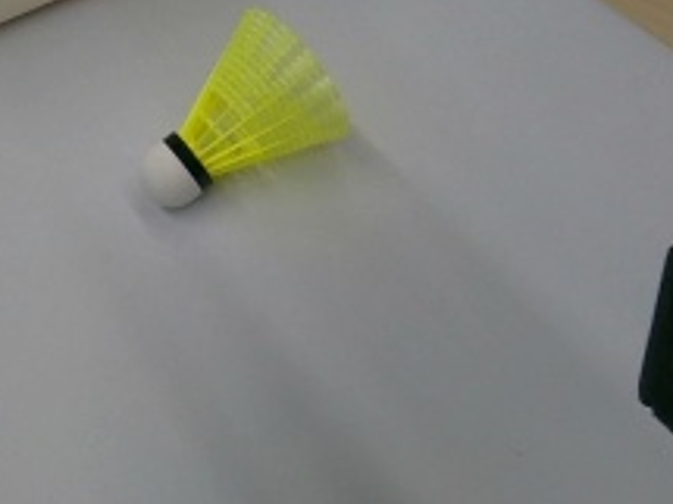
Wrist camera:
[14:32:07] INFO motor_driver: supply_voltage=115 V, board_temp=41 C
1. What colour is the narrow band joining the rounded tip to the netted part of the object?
Black
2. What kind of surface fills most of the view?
A smooth, plain grey surface
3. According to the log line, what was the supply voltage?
115 V
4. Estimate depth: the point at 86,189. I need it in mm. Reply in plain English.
In camera coordinates, the point at 86,189 has a depth of 271 mm.
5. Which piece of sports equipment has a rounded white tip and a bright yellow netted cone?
A shuttlecock
